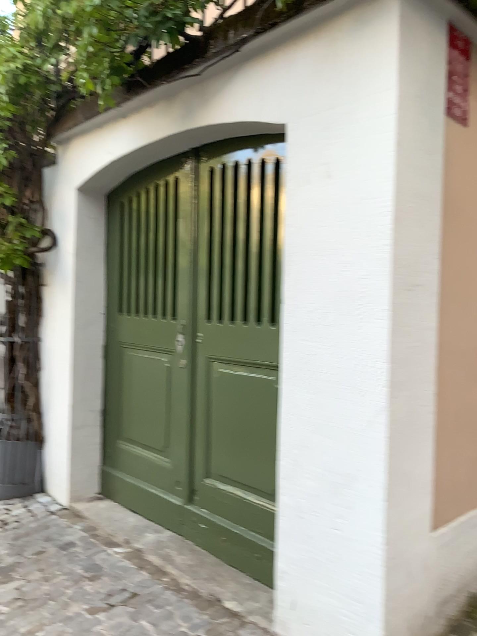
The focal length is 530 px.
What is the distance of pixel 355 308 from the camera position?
5.44 ft

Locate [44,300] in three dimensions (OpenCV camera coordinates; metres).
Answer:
(-1.24, -0.07, 3.42)

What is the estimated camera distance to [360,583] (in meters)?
1.62

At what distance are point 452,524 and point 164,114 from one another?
6.85ft

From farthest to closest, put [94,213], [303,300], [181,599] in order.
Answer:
[94,213] > [181,599] > [303,300]

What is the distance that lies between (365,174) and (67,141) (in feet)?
7.35

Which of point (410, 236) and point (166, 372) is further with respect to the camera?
point (166, 372)

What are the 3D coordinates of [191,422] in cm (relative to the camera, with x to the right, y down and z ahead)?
(-23, 55, 263)

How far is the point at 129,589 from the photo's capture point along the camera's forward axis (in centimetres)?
221

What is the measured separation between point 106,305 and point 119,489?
3.58ft

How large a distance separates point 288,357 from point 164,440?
1223mm

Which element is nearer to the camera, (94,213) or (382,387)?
(382,387)

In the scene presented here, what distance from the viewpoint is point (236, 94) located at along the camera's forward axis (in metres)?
2.12

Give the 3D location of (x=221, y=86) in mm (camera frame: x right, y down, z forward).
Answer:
(-67, -921, 2182)

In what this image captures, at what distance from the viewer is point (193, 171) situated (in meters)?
2.63

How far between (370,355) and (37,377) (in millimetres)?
2499

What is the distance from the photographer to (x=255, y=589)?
2.15 metres

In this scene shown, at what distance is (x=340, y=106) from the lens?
5.62 ft

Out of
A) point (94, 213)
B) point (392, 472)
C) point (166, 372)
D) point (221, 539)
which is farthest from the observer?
point (94, 213)

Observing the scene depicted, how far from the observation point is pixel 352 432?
165 centimetres

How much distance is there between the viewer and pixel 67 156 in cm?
327

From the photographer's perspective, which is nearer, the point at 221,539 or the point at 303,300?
the point at 303,300

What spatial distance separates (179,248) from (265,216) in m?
0.63
